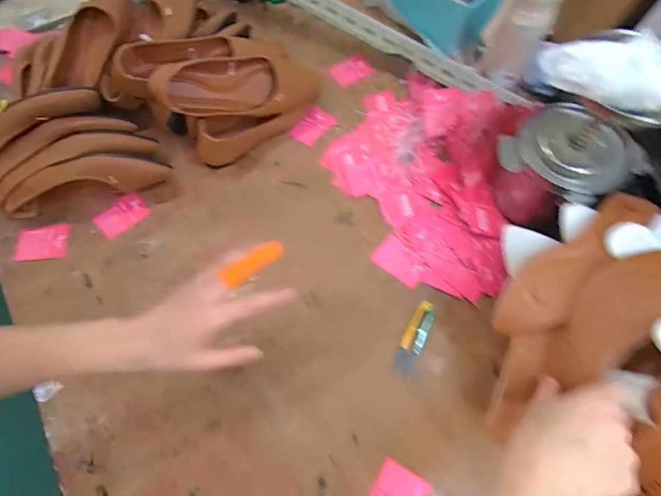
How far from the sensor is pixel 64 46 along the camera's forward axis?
631mm

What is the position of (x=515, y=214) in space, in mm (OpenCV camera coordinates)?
(260, -47, 532)

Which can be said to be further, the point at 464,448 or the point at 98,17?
the point at 98,17

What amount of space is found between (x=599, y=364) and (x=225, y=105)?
57.8cm

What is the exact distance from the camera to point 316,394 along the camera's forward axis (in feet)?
1.524

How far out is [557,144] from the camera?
1.571 ft

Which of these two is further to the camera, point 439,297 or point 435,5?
point 435,5

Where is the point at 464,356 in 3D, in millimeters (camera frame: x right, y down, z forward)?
(168, 136, 470)

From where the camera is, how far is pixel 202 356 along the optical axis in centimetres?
36.0

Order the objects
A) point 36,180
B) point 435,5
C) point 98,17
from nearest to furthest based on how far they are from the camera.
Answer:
point 36,180, point 98,17, point 435,5

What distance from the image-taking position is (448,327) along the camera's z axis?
0.490 meters

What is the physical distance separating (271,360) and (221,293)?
0.161m

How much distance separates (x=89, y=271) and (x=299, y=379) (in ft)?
1.138

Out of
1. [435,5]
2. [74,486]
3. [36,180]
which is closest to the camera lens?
[74,486]

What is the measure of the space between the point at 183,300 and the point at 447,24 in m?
0.713

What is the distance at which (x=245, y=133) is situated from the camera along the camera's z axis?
23.39 inches

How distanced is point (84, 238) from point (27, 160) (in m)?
0.127

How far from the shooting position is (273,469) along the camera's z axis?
0.430 meters

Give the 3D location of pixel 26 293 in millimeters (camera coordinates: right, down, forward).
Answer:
(-427, 64, 527)

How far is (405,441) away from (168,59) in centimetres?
60.5

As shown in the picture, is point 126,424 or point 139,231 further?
point 139,231

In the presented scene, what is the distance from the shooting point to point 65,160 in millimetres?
534

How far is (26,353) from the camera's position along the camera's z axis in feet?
1.048
